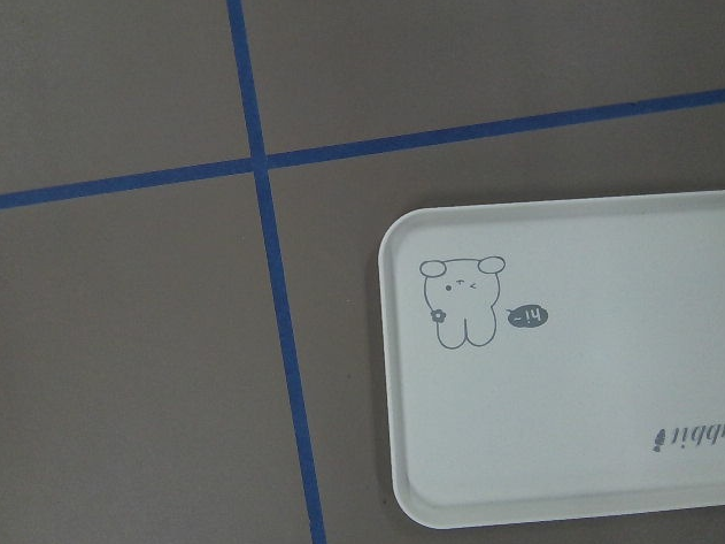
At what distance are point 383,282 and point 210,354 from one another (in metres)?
0.13

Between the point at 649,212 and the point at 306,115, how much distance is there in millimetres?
250

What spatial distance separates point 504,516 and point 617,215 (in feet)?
0.75

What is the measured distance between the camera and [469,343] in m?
0.38

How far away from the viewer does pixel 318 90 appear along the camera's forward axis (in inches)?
14.59

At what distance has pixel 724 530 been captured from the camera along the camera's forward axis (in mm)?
385

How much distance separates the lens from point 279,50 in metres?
0.37

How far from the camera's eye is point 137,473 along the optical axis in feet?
1.23

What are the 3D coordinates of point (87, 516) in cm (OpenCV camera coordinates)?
(-19.3, 17.2, 37.4)

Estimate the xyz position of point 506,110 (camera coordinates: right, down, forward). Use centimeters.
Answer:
(10.1, -11.3, 37.5)

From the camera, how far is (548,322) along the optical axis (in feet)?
1.23

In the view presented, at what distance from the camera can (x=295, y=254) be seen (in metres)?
0.37

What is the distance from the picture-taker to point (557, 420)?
0.38m

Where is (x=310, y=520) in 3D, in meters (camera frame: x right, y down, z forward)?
(-0.037, 0.176, 0.378)

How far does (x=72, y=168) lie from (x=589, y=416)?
0.40 meters

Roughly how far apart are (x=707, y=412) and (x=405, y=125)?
297mm

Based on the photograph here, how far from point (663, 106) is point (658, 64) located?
0.03 m

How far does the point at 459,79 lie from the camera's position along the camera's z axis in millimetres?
373
